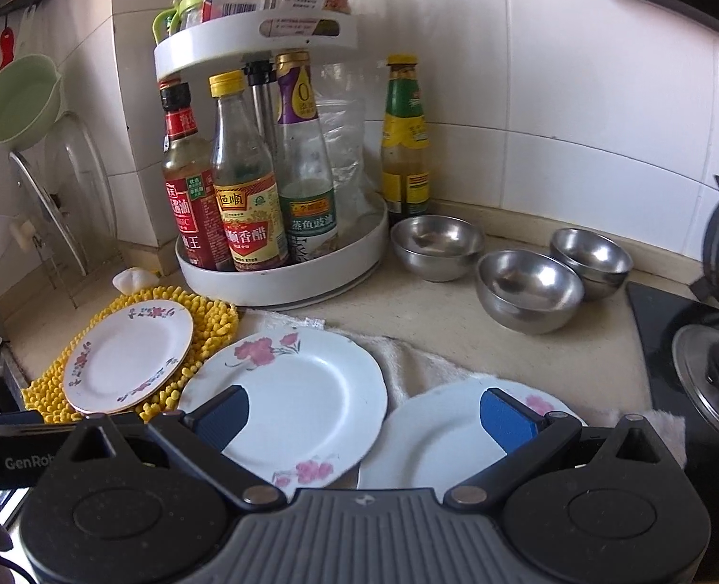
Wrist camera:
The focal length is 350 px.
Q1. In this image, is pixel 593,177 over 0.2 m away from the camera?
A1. yes

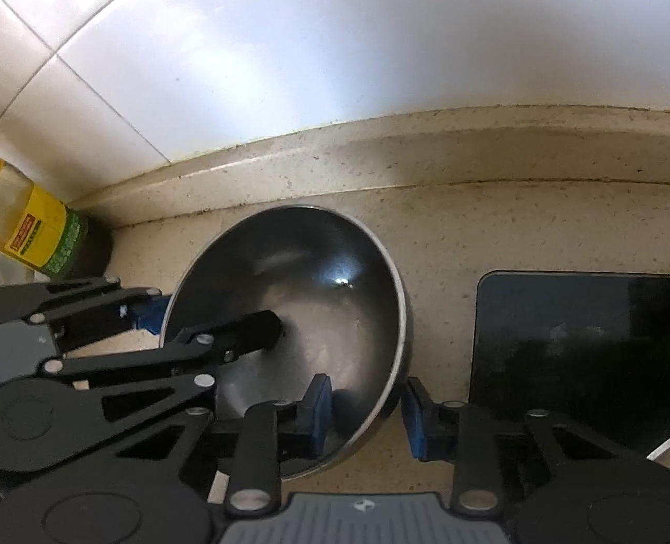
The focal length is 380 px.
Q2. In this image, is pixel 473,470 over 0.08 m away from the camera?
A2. no

